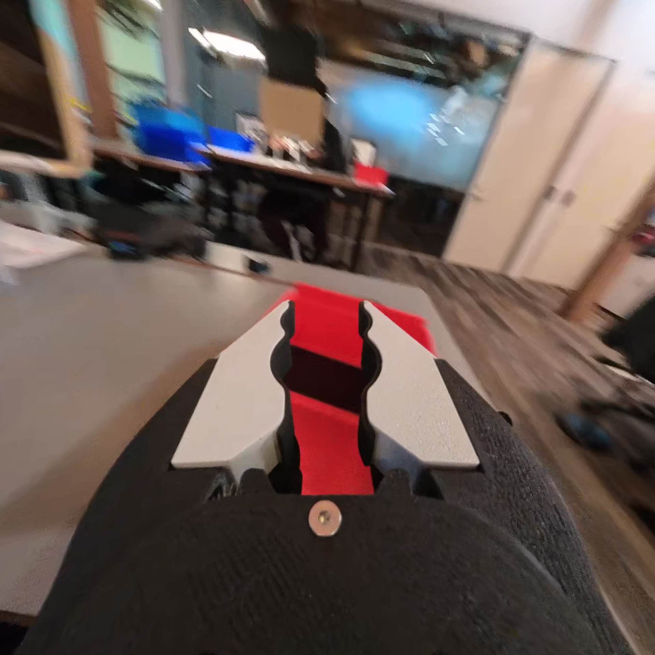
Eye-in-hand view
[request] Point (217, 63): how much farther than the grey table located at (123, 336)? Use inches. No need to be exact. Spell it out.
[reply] Thirty-nine inches
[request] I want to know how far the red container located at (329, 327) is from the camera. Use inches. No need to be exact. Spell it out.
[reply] Eighteen inches
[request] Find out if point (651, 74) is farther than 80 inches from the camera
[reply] Yes
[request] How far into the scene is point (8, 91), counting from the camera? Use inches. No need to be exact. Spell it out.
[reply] Nineteen inches
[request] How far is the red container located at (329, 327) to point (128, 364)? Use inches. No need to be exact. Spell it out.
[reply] Eleven inches
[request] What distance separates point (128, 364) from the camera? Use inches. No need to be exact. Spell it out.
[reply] Fifteen inches
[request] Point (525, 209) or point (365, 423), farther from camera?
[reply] Point (525, 209)
